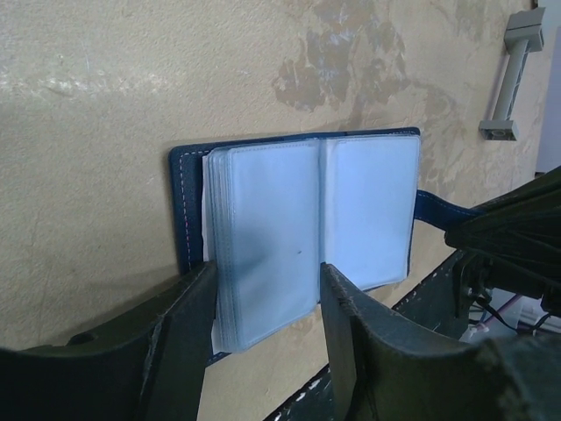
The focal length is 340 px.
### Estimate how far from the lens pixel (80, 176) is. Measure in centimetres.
It's 11.3 centimetres away.

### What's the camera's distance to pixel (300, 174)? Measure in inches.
I'd say 6.6 inches.

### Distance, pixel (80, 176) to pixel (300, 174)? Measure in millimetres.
I'd say 93 millimetres.

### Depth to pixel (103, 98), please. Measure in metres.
Roughly 0.113 metres.

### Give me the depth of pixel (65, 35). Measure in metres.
Its depth is about 0.103 metres.

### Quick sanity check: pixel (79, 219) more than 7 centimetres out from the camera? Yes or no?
yes

